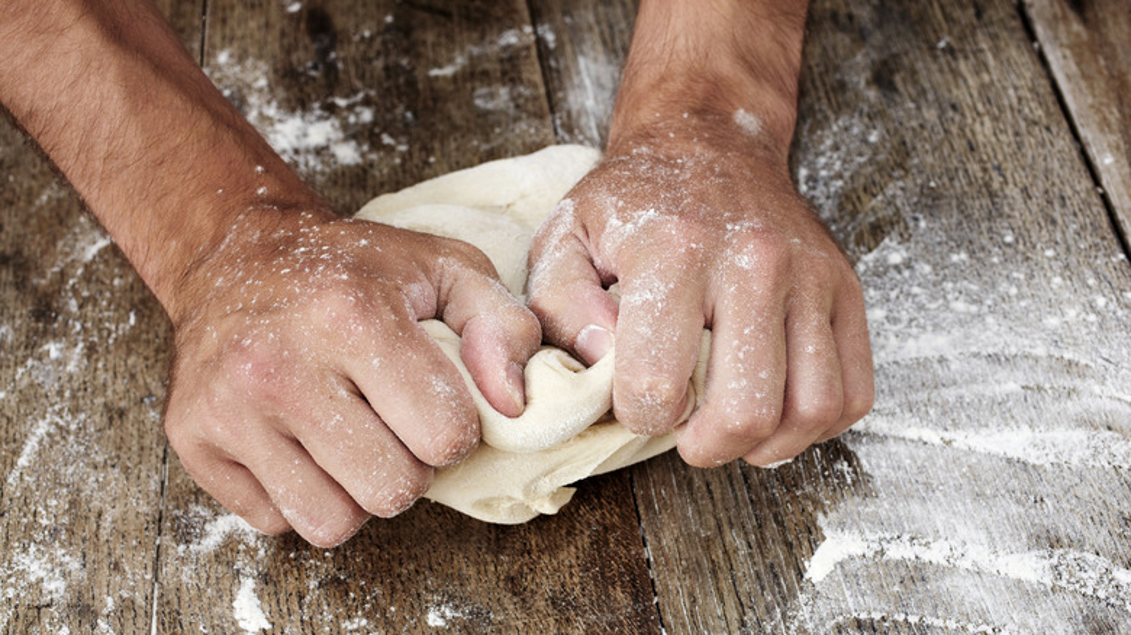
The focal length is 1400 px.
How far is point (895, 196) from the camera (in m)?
0.73
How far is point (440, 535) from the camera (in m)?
0.62
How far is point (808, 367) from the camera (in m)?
0.58
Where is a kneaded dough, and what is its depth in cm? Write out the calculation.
Location: (551, 374)
Edge pixels: (485, 165), (557, 508)
Span in the image = √((557 − 485)² + (508 − 165)²) = 350 px
True span ≈ 15.0 cm
Depth = focal length × true span ÷ span in the image = 1400 × 15.0 ÷ 350 = 60.0 cm
